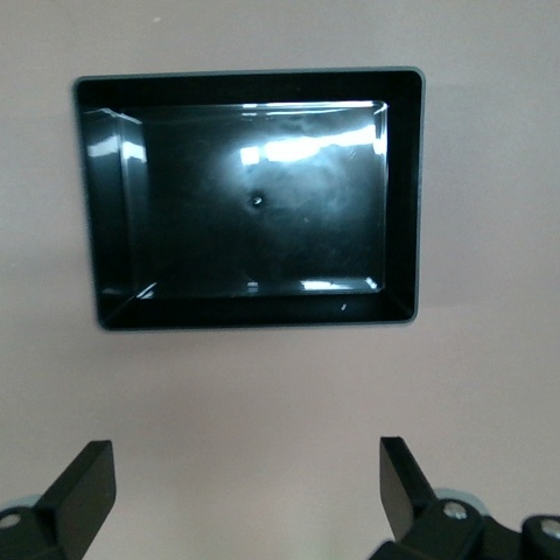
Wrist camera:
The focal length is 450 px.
Q: Tell me the sideways distance I'd have to cover to line up with the box located at (404, 198). Round it. Spell it out.
A: Right: six inches
Q: Up or down, in the image from the gripper's camera, to point the fingers at the box located at (404, 198)?
A: Up
Q: Estimate how much forward motion is left before the fingertips come level with the box located at (404, 198). Round it. Spell it out.
A: Thirteen inches
